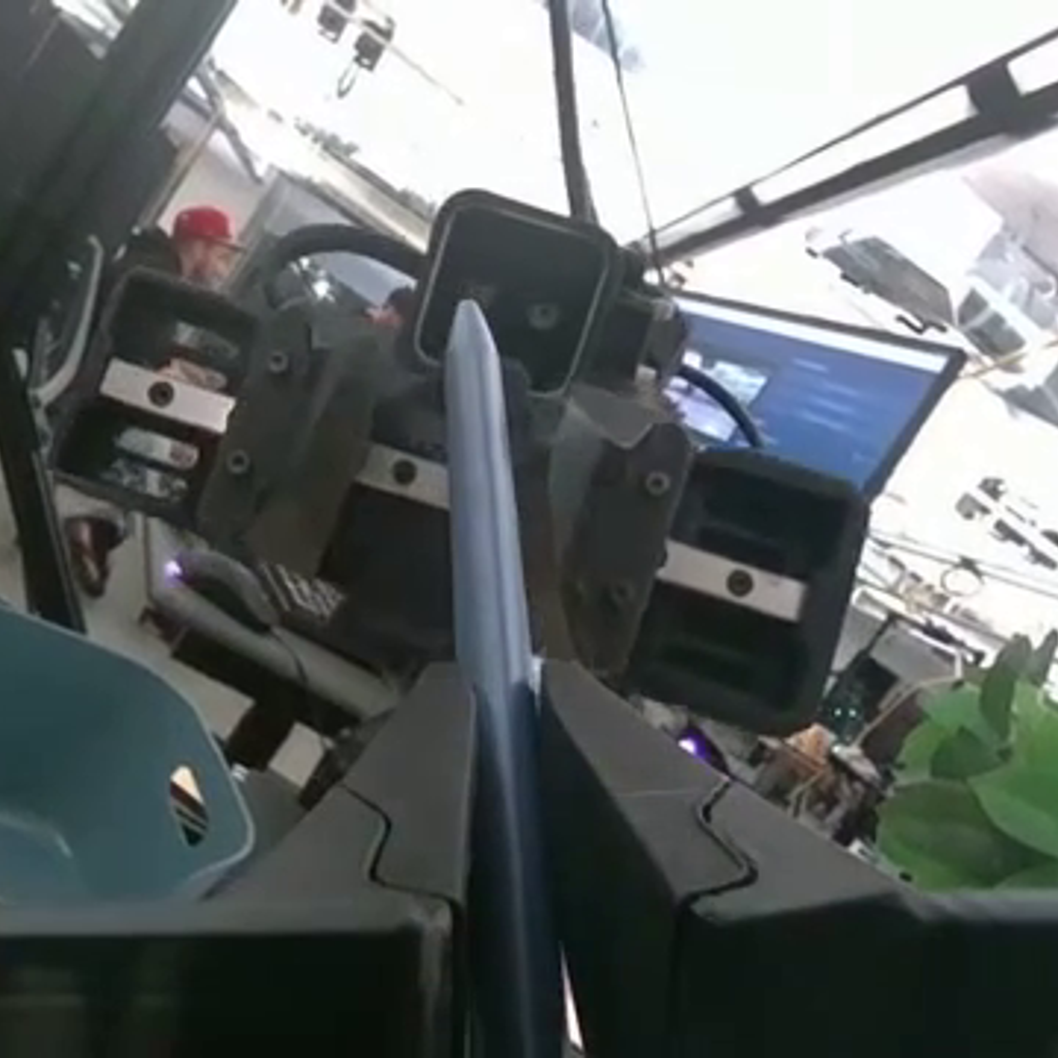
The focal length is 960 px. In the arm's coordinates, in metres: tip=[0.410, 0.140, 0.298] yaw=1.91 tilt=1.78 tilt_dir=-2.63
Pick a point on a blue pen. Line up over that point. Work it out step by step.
Blue pen: pixel (480, 559)
Spot straight below the gripper: (500, 696)
Gap right in the image ~ -0.010 m
Gap up in the image ~ 0.009 m
Image right, in the arm's axes = (cos(yaw), sin(yaw)) = (cos(1.91), sin(1.91)) = (-0.333, 0.943)
Image up, in the arm's axes = (-sin(yaw), cos(yaw)) = (-0.943, -0.333)
Move = gap right * image right + gap up * image up = -0.010 * (-0.333, 0.943) + 0.009 * (-0.943, -0.333) = (-0.005, -0.012) m
Goal = tip + move = (0.410, 0.140) + (-0.005, -0.012) = (0.405, 0.128) m
Distance to move = sqrt((-0.005)**2 + (-0.012)**2) = 0.013 m
Lined up before moving (within 0.02 m)? 0.013 < 0.02, so yes
